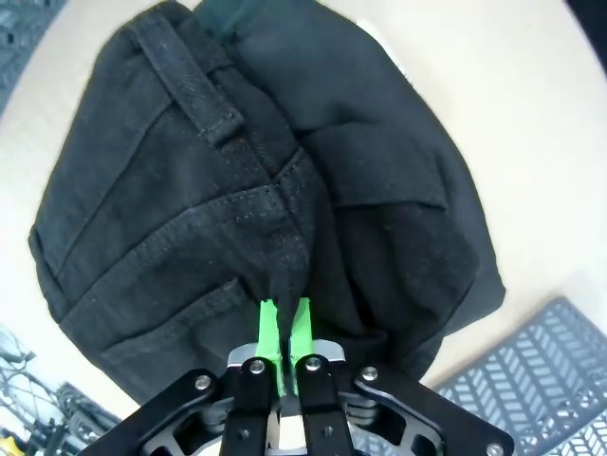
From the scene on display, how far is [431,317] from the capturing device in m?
0.150

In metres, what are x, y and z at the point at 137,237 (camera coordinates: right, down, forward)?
(-0.079, 0.000, 0.153)

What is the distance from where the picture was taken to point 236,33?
0.138 m

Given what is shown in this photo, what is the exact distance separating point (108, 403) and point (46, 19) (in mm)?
392

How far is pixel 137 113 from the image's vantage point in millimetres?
134

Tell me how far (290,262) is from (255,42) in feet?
0.323

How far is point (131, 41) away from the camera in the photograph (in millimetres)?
121

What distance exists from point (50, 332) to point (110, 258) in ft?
0.749

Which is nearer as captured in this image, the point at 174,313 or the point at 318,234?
the point at 318,234

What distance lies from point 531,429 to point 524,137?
212 mm

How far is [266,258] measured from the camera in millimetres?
138

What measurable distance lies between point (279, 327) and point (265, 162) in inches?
2.43

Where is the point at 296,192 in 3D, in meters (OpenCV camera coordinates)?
(-0.003, -0.016, 0.129)

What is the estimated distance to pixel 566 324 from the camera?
0.740 ft

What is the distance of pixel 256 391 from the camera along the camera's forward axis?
92 millimetres

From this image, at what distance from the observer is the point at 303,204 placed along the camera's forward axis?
0.131m

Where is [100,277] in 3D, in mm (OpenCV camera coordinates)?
(-109, 22, 161)

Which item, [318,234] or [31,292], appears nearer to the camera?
[318,234]

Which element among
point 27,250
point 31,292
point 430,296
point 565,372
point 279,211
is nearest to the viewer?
point 279,211

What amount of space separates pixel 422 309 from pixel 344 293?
0.125 ft

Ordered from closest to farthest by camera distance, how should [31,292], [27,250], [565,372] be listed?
[565,372] → [27,250] → [31,292]

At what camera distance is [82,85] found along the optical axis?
7.37 inches

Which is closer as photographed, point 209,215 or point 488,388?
point 209,215
